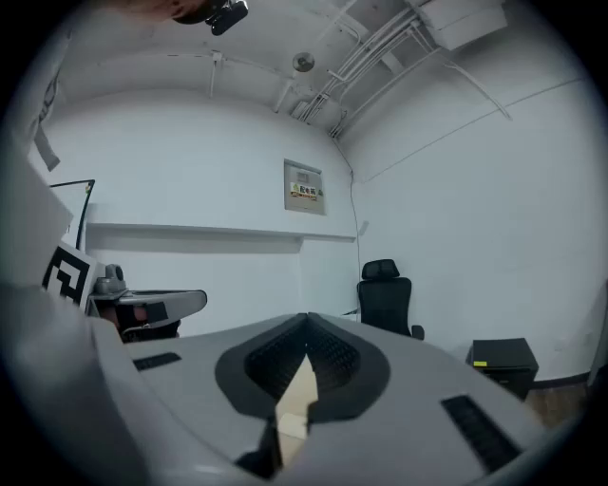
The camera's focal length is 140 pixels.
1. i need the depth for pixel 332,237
About 141.8 cm.
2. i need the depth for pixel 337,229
About 142.3 cm.
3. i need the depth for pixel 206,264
About 91.0 cm.
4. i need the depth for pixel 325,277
About 129.3 cm.
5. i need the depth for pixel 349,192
About 166.6 cm.
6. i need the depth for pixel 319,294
About 123.0 cm.
